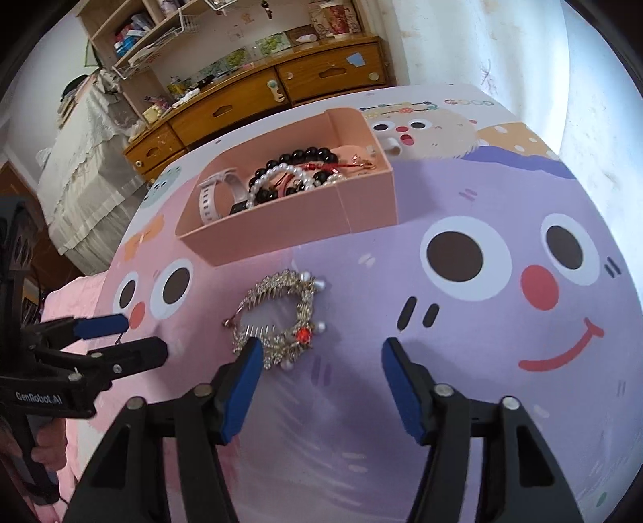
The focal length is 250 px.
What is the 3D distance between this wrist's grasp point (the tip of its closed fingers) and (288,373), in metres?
0.034

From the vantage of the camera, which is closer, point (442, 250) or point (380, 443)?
point (380, 443)

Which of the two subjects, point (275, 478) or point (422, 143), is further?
point (422, 143)

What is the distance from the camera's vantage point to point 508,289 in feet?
0.402

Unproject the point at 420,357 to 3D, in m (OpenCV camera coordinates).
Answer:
(0.054, 0.044, 0.123)

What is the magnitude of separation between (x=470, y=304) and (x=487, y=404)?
0.244ft

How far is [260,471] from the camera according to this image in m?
0.112

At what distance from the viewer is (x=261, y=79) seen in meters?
0.605

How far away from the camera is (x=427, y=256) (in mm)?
152

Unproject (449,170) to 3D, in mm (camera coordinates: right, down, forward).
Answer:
(114, -96, 185)

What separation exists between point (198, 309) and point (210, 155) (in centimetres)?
31.2

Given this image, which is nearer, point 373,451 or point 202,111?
point 373,451

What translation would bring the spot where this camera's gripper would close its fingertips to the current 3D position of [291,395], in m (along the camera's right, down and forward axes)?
(-0.019, 0.034, 0.004)

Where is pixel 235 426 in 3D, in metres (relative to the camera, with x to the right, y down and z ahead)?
(-0.030, 0.052, 0.070)

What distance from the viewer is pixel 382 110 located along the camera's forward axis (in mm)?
275

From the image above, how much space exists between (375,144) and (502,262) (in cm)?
12.2

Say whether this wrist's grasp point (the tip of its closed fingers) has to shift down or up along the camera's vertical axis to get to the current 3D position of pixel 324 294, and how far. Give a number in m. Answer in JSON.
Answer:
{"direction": "up", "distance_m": 0.025}

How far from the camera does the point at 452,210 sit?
16.4 centimetres

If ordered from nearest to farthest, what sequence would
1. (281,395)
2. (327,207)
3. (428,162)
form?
(281,395) → (327,207) → (428,162)

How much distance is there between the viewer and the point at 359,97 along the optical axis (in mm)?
320

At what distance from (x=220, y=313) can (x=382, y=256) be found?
0.130 metres

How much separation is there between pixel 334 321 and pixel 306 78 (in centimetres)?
81.9

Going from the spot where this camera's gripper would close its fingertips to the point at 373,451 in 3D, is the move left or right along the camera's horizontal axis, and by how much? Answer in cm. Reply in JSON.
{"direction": "right", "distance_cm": 2.6}

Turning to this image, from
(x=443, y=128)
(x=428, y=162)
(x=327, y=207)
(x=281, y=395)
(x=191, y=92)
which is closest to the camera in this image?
(x=281, y=395)

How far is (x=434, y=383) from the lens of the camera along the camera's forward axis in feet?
0.257

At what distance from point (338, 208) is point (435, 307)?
88 millimetres

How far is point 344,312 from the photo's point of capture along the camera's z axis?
151 millimetres
